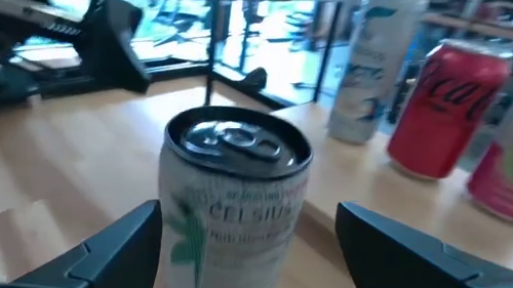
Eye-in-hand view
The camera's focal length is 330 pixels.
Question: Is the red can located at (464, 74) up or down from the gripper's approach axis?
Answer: up

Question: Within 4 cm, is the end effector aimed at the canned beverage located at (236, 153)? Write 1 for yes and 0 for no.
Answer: 1

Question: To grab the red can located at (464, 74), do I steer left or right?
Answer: right

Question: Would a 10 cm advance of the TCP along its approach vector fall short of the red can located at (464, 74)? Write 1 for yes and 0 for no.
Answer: 1

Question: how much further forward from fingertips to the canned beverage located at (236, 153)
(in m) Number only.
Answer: 0.012

